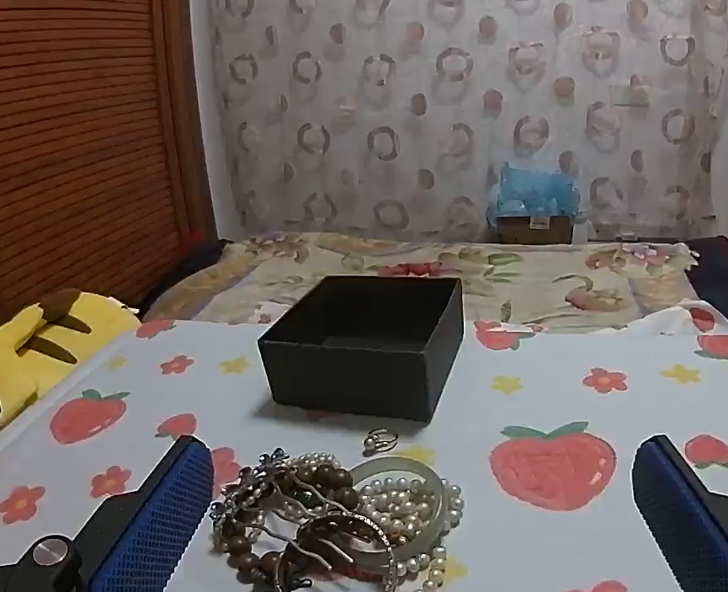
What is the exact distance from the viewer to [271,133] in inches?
91.12

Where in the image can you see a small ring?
(380, 440)

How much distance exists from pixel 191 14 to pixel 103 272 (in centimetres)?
164.4

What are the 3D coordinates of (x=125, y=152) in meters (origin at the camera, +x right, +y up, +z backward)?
(-0.623, 0.367, -1.207)

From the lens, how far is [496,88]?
6.526ft

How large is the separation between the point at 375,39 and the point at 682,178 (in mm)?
1437

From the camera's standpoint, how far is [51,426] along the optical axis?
0.398 meters

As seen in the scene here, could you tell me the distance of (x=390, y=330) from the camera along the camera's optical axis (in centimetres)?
47.1

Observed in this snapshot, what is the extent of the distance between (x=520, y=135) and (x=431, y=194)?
0.471m

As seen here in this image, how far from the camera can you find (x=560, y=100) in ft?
6.349

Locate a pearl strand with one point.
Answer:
[418, 510]

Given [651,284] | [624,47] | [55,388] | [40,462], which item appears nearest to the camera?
[40,462]

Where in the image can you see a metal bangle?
(334,590)

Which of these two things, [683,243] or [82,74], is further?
[683,243]

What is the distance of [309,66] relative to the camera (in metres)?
2.145

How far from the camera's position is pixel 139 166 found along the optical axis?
1.264m

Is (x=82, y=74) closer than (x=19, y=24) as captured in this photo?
No

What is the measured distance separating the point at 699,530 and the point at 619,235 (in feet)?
7.368

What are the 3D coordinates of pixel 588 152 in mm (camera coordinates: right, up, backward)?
(932, 611, -1974)

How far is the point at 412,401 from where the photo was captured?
352 millimetres
